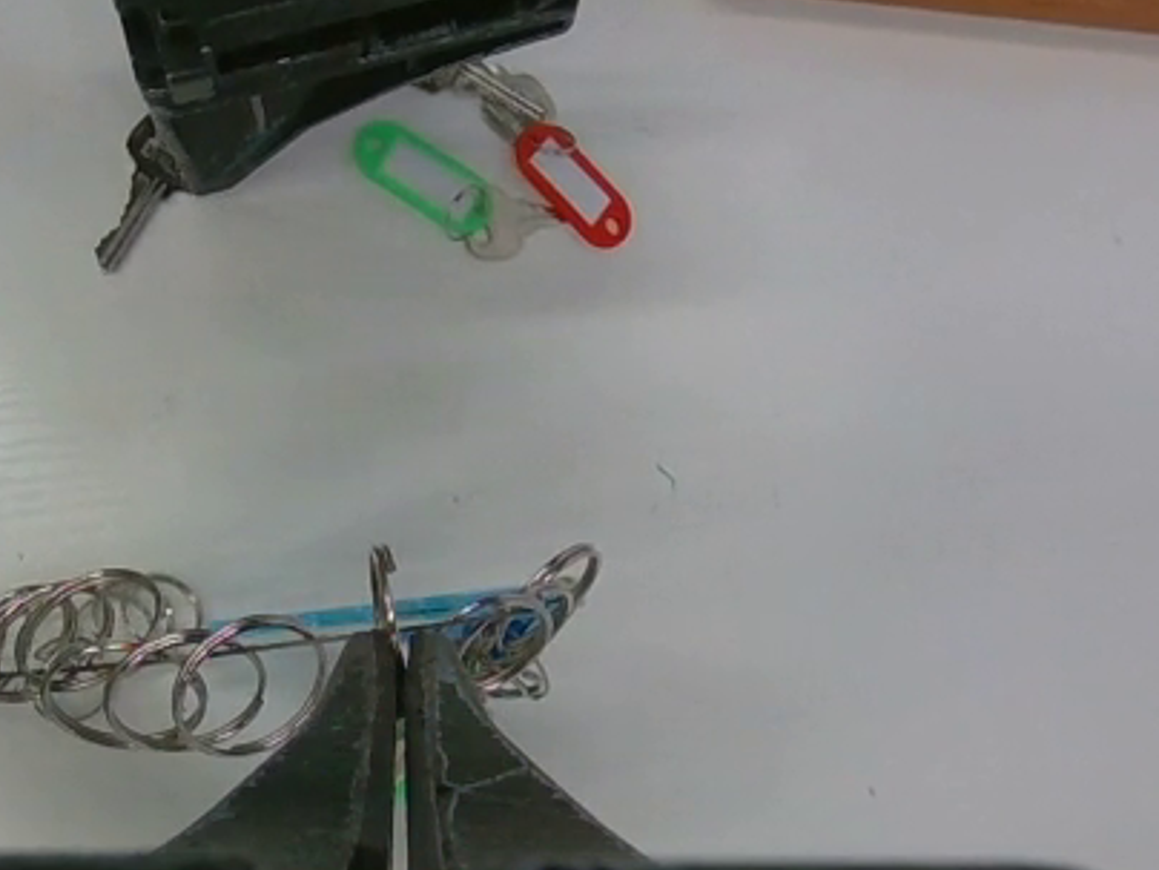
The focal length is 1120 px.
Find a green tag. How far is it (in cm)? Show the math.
Position in the image: (397, 162)
Opposite edges: (358, 132), (485, 219)
Span in pixels = √((485 - 358)² + (219 - 132)²) = 154 px
Physical span ≈ 4.8 cm
Depth = focal length × physical span / span in pixels = 1120 × 4.8 / 154 = 34.9 cm
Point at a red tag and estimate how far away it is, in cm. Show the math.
Position in the image: (549, 156)
Opposite edges: (526, 130), (621, 241)
Span in pixels = √((621 - 526)² + (241 - 130)²) = 146 px
Physical span ≈ 4.8 cm
Depth = focal length × physical span / span in pixels = 1120 × 4.8 / 146 = 36.8 cm
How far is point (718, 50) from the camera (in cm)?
40.3
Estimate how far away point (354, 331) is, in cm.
33.6
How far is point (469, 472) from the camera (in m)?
0.341
